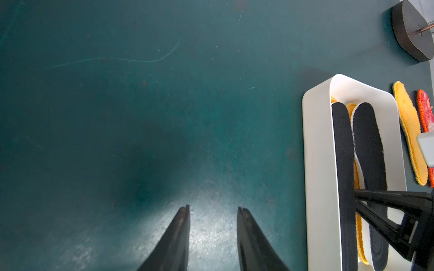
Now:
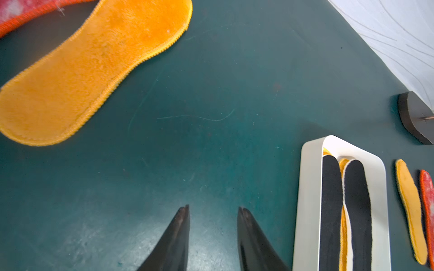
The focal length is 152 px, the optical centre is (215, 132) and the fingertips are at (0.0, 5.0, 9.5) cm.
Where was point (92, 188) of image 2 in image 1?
out of view
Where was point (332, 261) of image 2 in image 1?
[349, 216]
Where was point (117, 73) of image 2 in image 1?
out of view
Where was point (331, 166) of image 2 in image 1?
[339, 116]
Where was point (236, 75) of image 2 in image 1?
out of view
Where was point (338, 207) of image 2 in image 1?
[350, 160]
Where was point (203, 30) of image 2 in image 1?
out of view
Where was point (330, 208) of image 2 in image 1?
[342, 162]
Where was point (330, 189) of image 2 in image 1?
[340, 143]
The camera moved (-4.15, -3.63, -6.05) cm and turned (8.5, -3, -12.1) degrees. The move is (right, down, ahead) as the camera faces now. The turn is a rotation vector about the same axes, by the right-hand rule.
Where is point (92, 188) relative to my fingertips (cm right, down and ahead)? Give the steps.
Match in image 1: out of view, so can't triangulate
Depth ≈ 14.5 cm
Right of the camera ≈ -11.8 cm
Down from the camera ≈ 5.1 cm
Offset = (right, down, depth) − fingertips = (-11.8, 5.1, 14.5) − (0.0, 5.0, 9.5) = (-11.8, 0.1, 5.0) cm
Would closing now pinch that exact spot? no
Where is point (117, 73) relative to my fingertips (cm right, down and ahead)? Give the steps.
Match in image 1: out of view, so can't triangulate
Depth ≈ 16.0 cm
Right of the camera ≈ -10.3 cm
Down from the camera ≈ -5.8 cm
Offset = (right, down, depth) − fingertips = (-10.3, -5.8, 16.0) − (0.0, 5.0, 9.5) = (-10.3, -10.8, 6.5) cm
Would closing now pinch that exact spot? no
